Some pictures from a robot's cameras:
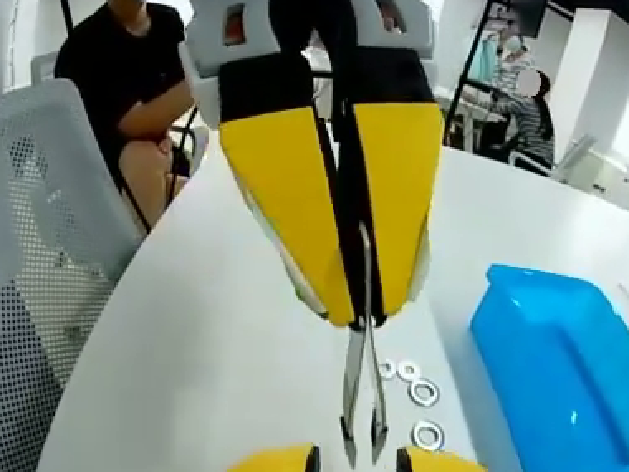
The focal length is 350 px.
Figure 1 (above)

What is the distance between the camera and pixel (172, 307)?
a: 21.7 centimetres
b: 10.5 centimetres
a
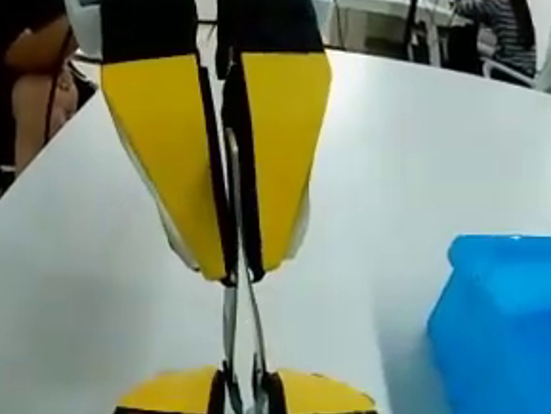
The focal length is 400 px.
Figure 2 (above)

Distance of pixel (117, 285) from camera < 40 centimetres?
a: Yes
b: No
a
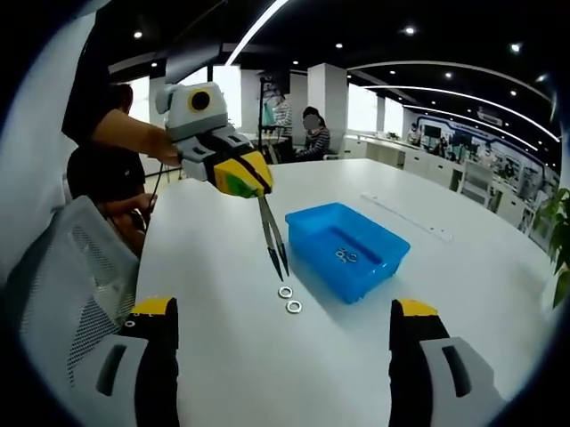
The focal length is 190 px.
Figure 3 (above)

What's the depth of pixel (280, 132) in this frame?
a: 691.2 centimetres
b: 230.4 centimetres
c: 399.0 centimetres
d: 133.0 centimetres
b
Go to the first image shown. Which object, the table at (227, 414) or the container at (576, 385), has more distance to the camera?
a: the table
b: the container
b
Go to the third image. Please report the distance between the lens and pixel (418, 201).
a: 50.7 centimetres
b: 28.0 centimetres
a
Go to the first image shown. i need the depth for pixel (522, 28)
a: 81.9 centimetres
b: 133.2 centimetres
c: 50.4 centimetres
b
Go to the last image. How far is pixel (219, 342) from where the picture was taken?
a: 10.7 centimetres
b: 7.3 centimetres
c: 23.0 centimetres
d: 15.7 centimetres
d
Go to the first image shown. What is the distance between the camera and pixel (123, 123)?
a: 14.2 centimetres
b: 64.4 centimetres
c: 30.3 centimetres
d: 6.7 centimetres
b
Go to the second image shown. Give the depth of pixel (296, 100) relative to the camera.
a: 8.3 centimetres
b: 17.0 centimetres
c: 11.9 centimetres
a
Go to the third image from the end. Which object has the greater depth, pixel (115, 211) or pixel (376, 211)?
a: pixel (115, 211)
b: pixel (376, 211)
a
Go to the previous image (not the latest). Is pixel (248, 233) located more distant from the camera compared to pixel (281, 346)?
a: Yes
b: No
b
